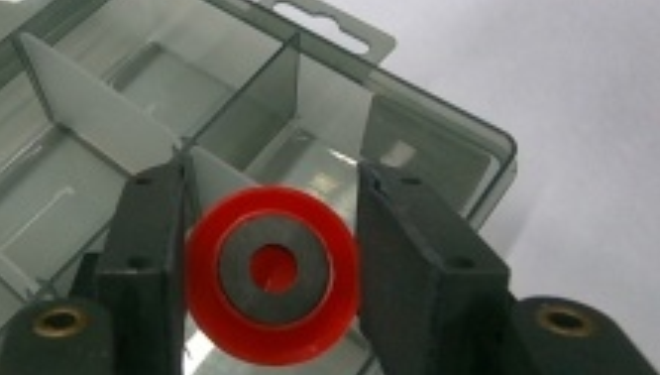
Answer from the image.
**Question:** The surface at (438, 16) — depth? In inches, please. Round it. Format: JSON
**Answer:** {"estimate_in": 9}

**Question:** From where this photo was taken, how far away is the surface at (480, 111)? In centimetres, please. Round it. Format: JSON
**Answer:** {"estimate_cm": 22}

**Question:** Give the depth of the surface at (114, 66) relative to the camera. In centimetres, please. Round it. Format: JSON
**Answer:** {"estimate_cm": 21}

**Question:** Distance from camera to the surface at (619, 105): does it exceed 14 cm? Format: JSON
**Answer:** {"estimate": true}

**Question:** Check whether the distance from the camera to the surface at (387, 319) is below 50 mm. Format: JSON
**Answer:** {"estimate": false}

